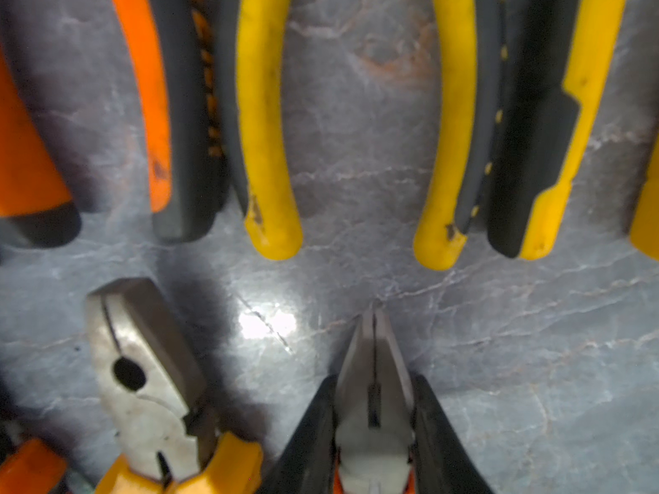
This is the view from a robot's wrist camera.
According to the wrist camera, the yellow-handled pliers at column 176, row 457 sits relative to the claw's center line at 5 millimetres down.
The left/right displacement of the yellow-handled pliers at column 176, row 457 relative to the tool tip is 58 millimetres left.
